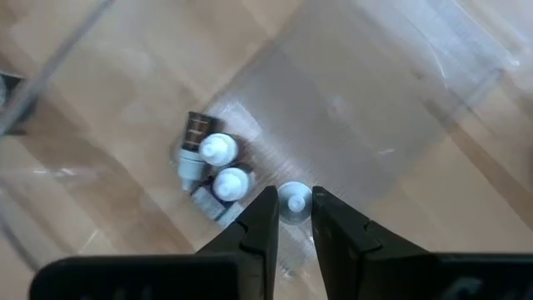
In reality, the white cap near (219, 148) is 2.0 cm wide.
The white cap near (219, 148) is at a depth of 15.0 cm.
